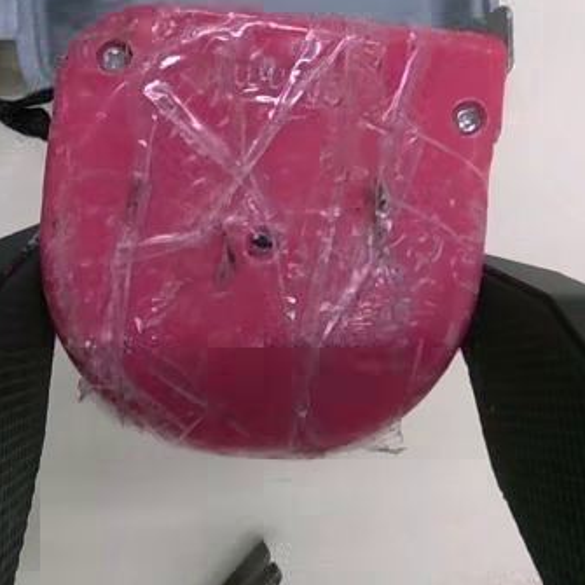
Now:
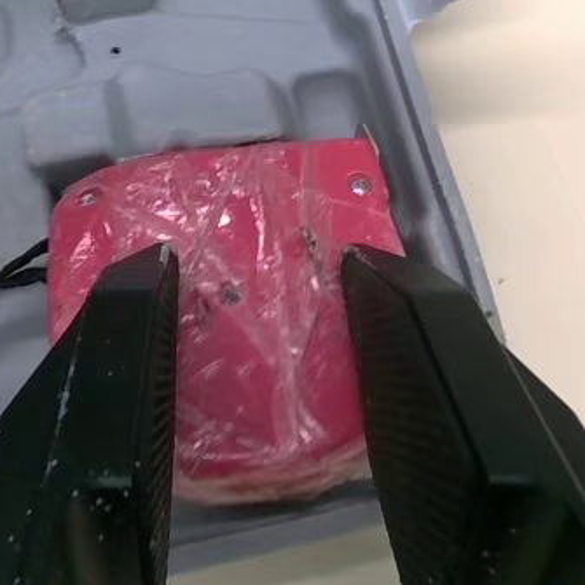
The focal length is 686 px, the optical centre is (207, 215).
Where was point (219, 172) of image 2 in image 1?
moved
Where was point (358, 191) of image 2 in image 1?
moved
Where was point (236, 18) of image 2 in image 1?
out of view
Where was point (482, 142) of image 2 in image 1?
out of view
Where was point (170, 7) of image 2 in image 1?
out of view
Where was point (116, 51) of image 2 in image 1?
out of view
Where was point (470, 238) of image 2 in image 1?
out of view
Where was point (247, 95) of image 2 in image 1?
out of view
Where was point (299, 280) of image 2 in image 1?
moved
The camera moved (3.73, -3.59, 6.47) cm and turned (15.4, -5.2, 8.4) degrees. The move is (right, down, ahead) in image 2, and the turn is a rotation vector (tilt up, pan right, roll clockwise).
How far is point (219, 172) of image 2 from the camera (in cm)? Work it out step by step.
Same point in image 1: it moved, so can't triangulate
Depth by eye ≈ 11.3 cm
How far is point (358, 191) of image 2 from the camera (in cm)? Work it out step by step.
Same point in image 1: it moved, so can't triangulate
Depth by eye ≈ 11.4 cm
